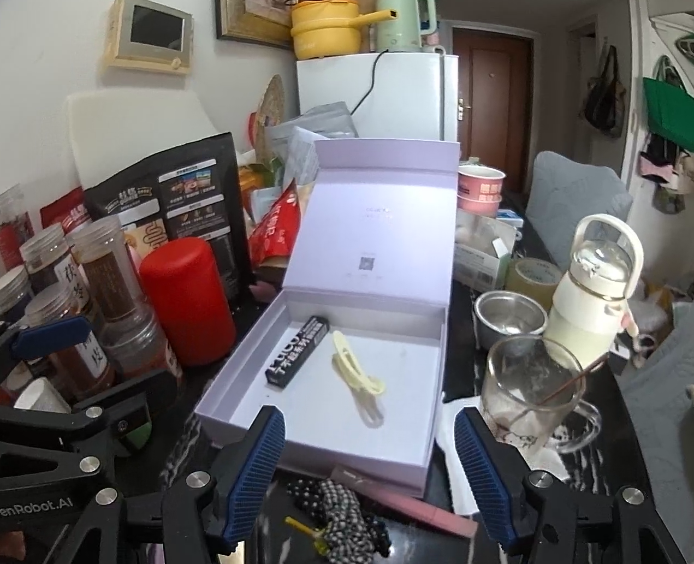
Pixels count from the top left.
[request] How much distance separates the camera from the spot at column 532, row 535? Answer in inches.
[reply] 2.0
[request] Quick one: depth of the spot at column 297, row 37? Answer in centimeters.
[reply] 85.3
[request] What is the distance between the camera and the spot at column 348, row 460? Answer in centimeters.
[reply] 23.9
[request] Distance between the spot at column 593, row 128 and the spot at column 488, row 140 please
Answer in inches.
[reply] 66.2
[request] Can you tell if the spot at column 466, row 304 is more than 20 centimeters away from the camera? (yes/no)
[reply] yes
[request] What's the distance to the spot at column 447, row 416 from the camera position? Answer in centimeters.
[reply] 31.5
